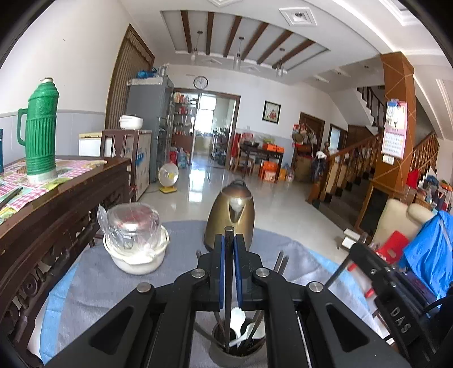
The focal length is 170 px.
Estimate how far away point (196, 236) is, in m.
0.604
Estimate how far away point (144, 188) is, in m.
2.326
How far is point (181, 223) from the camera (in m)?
0.664
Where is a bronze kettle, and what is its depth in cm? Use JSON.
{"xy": [233, 207], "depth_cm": 47.7}
